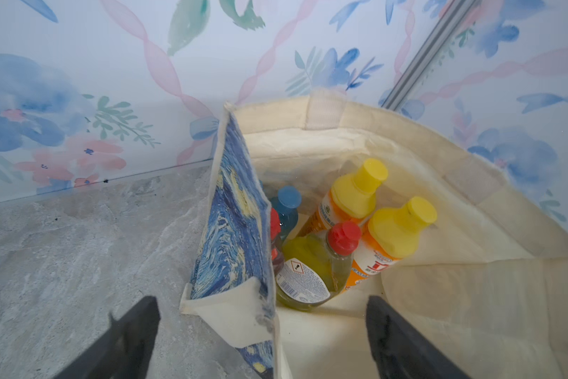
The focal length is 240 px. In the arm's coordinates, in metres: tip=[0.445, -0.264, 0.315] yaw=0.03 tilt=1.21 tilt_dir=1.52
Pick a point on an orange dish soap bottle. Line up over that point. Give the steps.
Orange dish soap bottle: at (349, 203)
Spot straight below the gripper: (214, 368)
Offset right in the picture ≈ 0.123 m
Offset up in the picture ≈ 0.129 m
Picture right, in the arm's axes = (cos(yaw), sin(yaw)) = (cos(0.03), sin(0.03)) = (1.000, 0.030)
Picture up, in the arm's axes = (-sin(yaw), cos(yaw)) = (-0.030, 1.000)
Move = offset right × picture right + offset up × picture up = 0.123 × (1.000, 0.030) + 0.129 × (-0.030, 1.000) = (0.119, 0.133) m
Target = tip + move = (0.445, -0.264) + (0.119, 0.133) = (0.564, -0.131) m
Distance to move = √(0.119² + 0.133²) = 0.178 m
Lined up to begin with (within 0.02 m)? 0.178 ≥ 0.02, so no
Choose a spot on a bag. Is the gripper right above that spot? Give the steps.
Bag: at (490, 289)
Spot straight below the gripper: (214, 368)
Offset right in the picture ≈ 0.272 m
Offset up in the picture ≈ 0.054 m
Picture right, in the arm's axes = (cos(yaw), sin(yaw)) = (cos(0.03), sin(0.03)) = (1.000, 0.030)
Picture up, in the arm's axes = (-sin(yaw), cos(yaw)) = (-0.030, 1.000)
Move = offset right × picture right + offset up × picture up = 0.272 × (1.000, 0.030) + 0.054 × (-0.030, 1.000) = (0.270, 0.062) m
Target = tip + move = (0.445, -0.264) + (0.270, 0.062) = (0.715, -0.202) m
Distance to move = √(0.270² + 0.062²) = 0.277 m
Lined up (within 0.02 m)? 0.277 ≥ 0.02, so no
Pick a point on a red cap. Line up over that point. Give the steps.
Red cap: at (344, 235)
Spot straight below the gripper: (214, 368)
Offset right in the picture ≈ 0.106 m
Offset up in the picture ≈ 0.089 m
Picture right, in the arm's axes = (cos(yaw), sin(yaw)) = (cos(0.03), sin(0.03)) = (1.000, 0.030)
Picture up, in the arm's axes = (-sin(yaw), cos(yaw)) = (-0.030, 1.000)
Move = offset right × picture right + offset up × picture up = 0.106 × (1.000, 0.030) + 0.089 × (-0.030, 1.000) = (0.103, 0.092) m
Target = tip + move = (0.445, -0.264) + (0.103, 0.092) = (0.548, -0.172) m
Distance to move = √(0.103² + 0.092²) = 0.138 m
Lined up to begin with (within 0.02 m)? 0.138 ≥ 0.02, so no
